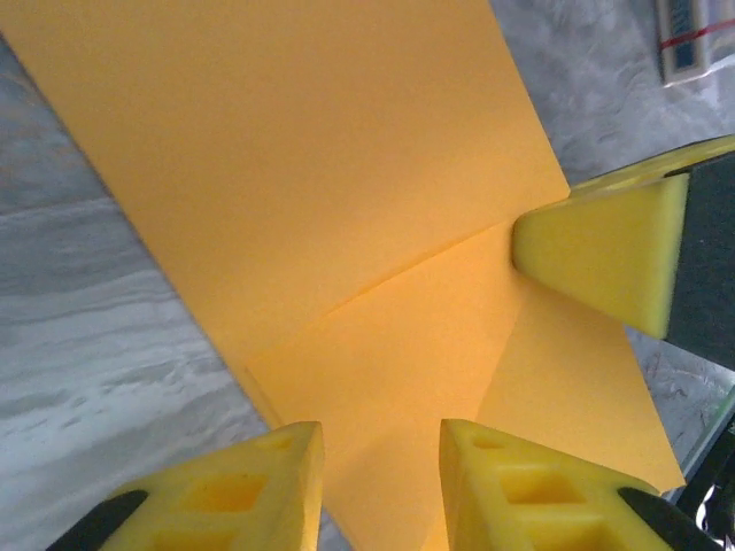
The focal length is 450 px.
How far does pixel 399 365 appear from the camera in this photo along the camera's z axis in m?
0.128

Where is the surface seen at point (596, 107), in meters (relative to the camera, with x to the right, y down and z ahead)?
(0.094, -0.071, 0.188)

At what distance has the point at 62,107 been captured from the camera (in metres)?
0.085

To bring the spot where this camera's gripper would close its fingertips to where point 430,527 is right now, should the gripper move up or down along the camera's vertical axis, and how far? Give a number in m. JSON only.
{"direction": "down", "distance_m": 0.044}

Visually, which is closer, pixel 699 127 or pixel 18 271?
pixel 18 271

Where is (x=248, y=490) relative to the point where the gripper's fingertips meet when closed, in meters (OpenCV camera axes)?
(-0.021, 0.000, -0.021)

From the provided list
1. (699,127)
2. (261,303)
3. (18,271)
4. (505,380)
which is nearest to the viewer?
(18,271)

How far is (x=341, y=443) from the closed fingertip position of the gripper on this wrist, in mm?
35

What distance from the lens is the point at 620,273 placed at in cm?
9.9

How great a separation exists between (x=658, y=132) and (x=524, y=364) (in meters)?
0.161

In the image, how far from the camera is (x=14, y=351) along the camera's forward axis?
0.273 feet

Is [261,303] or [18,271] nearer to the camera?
[18,271]

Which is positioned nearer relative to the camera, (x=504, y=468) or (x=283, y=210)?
(x=504, y=468)

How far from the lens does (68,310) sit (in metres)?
0.088

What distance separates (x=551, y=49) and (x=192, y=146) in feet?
0.459

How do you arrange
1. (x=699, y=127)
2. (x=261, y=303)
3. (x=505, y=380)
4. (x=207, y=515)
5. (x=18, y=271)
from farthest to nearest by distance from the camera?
(x=699, y=127) → (x=505, y=380) → (x=261, y=303) → (x=18, y=271) → (x=207, y=515)

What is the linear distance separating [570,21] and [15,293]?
19.8cm

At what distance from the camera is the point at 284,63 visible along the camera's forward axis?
10.8cm

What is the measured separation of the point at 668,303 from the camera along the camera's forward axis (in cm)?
9.4

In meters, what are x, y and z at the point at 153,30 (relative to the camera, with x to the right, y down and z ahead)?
(-0.046, -0.051, 0.092)

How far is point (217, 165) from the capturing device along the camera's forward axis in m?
0.102

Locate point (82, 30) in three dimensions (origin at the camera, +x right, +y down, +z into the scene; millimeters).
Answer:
(-56, -47, 86)

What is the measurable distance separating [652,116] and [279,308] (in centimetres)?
21.0

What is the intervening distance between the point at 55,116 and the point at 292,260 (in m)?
0.056

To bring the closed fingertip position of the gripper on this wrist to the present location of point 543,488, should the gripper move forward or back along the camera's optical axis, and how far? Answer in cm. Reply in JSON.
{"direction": "back", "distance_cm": 2.1}

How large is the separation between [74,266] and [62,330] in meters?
0.013

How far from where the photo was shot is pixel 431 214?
0.127 m
